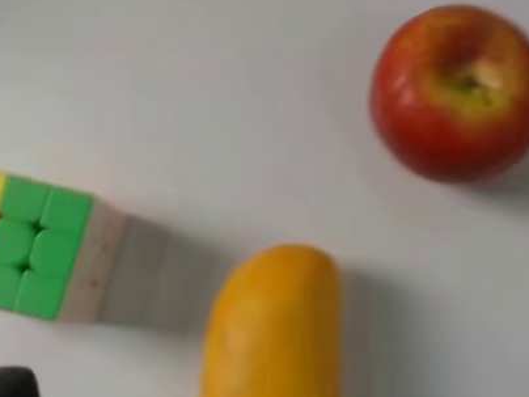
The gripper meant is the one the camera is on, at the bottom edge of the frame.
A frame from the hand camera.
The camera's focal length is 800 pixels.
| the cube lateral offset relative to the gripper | Left by 12.4 cm. |
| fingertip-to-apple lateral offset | Right by 6.5 cm. |
